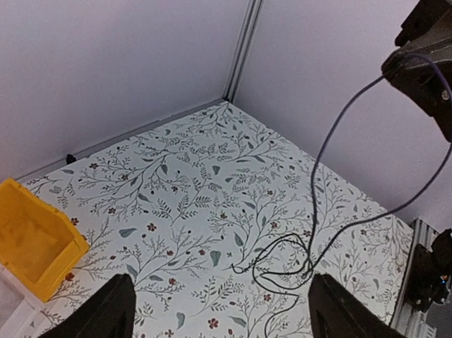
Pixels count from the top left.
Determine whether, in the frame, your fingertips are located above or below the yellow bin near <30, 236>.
Below
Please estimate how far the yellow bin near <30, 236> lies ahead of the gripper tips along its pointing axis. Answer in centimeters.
21.9 cm
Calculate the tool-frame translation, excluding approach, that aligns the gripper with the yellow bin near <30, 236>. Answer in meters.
Left by 0.326 m; down by 0.213 m
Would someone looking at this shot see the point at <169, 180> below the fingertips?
No
